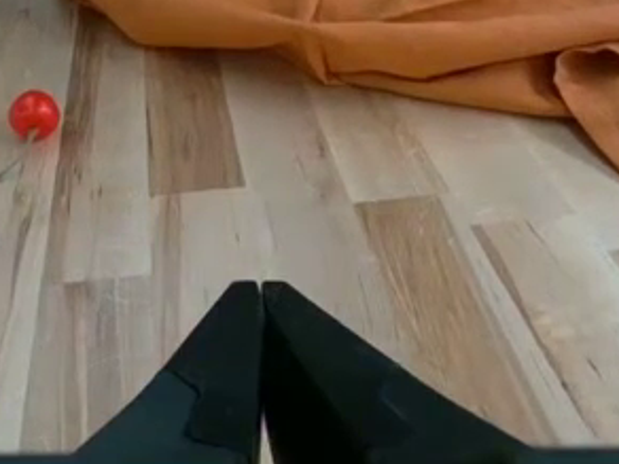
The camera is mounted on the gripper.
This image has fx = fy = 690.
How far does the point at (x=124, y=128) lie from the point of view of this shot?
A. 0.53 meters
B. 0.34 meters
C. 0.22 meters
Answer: B
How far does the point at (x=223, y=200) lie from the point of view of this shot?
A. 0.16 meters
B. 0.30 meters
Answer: B
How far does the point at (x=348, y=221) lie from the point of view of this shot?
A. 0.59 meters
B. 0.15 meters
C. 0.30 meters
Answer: C
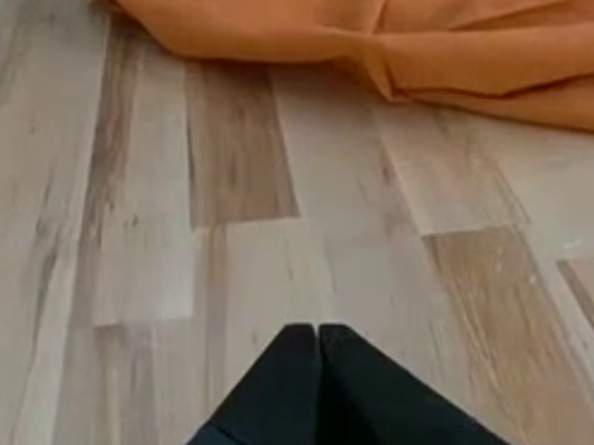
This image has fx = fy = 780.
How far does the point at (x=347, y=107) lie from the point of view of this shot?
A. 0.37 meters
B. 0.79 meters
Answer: A
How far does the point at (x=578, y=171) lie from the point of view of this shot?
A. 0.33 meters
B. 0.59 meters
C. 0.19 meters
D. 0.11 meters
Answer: A
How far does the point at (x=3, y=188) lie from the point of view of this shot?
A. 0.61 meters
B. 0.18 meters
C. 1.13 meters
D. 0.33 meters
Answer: D
